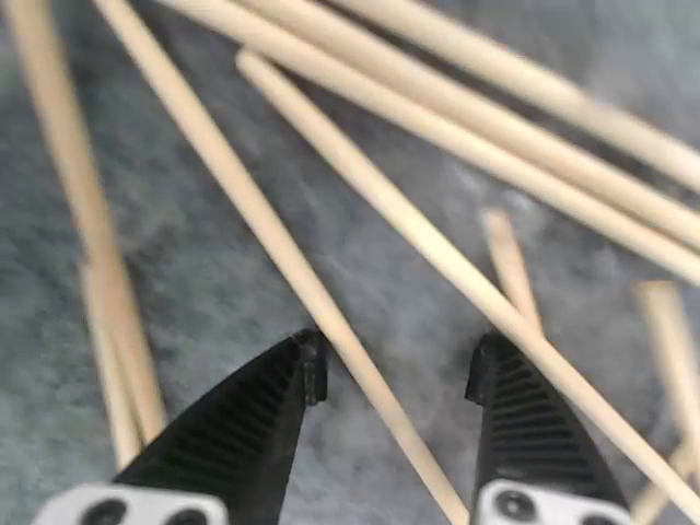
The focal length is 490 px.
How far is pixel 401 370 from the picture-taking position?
122 mm

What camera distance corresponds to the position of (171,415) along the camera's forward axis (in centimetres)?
12.4

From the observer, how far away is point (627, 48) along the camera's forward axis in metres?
0.097

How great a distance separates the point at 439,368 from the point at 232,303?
5.3cm

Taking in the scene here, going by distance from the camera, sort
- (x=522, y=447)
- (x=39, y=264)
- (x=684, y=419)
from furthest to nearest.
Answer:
(x=684, y=419)
(x=39, y=264)
(x=522, y=447)

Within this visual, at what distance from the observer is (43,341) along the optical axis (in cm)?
11.5

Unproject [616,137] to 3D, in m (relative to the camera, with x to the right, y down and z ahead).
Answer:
(0.053, -0.026, 0.103)

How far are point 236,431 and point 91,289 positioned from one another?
0.158ft

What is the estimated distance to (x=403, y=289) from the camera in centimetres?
11.4

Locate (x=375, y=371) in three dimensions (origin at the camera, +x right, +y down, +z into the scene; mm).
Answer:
(4, 27, 121)

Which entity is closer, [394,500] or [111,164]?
[111,164]

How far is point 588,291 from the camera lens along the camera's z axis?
0.381 feet

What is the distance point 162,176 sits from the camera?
102 mm

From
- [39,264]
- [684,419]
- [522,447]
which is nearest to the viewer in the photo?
[522,447]

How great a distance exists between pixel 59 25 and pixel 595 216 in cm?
11.3

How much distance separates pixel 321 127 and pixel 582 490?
0.258ft

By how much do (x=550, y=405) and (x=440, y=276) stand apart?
0.116 feet

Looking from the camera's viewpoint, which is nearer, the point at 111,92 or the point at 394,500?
the point at 111,92

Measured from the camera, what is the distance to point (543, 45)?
0.096 meters

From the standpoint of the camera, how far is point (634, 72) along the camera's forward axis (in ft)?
0.324

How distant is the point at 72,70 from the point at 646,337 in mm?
139

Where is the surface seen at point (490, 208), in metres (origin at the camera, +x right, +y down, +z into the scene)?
(0.028, -0.012, 0.107)

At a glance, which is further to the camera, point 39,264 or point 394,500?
point 394,500
